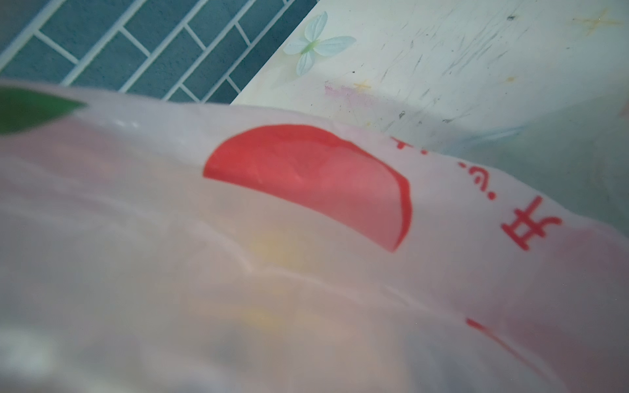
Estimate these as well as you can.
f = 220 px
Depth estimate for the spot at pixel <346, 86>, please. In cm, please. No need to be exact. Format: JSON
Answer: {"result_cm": 27}
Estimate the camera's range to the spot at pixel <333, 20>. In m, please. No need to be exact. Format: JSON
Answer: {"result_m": 0.33}
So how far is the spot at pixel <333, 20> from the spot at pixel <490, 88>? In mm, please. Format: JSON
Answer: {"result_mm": 245}
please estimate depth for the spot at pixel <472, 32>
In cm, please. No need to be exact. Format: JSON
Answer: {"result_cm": 23}
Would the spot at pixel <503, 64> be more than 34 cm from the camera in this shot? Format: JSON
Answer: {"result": false}
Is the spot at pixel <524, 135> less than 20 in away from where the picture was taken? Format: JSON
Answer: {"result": true}
